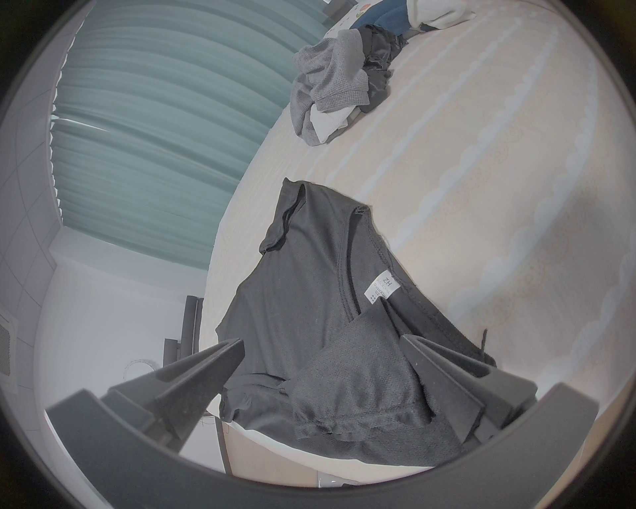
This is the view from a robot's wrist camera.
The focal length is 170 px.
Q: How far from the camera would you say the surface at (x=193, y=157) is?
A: 117.4 cm
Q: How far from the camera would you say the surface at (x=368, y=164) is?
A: 19.8 cm
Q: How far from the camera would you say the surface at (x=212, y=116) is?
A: 98.0 cm
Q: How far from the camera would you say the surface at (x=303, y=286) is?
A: 22.0 cm
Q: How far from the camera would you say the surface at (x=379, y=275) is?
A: 14.4 cm
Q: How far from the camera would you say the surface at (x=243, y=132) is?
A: 115.7 cm
